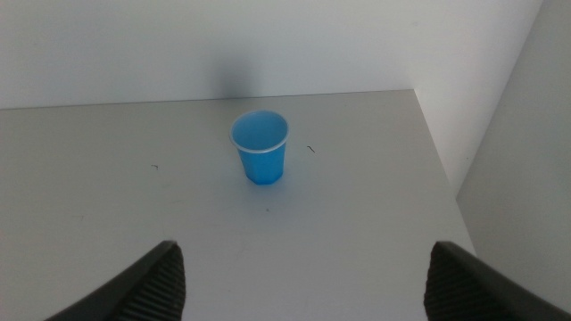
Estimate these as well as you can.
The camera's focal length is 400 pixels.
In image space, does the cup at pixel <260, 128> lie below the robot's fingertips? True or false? False
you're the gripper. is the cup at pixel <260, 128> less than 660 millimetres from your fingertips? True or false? True
